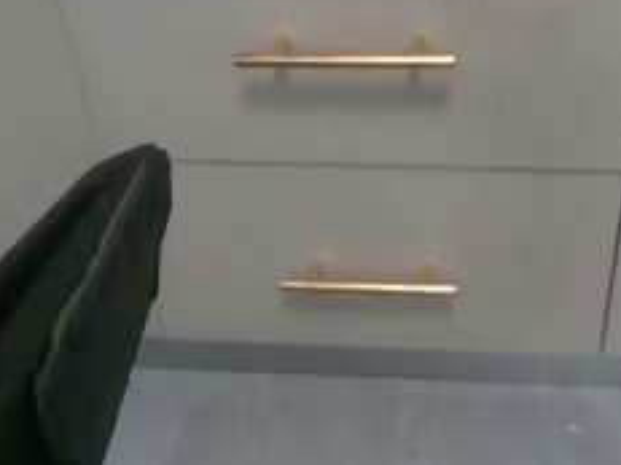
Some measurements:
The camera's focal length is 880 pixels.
Estimate how far from the lens the spot at (84, 130) is. Report lengths in centimeters. Roughly is fine. Don't use digits. Answer: Seventy-two centimetres.
Guess how far the spot at (520, 202) is from the lens. Report lengths in centimeters. Roughly is fine. Don't use digits. Answer: Sixty-nine centimetres.
Which one is more distant from the lens: the spot at (348, 41) or the spot at (477, 450)? Answer: The spot at (477, 450).
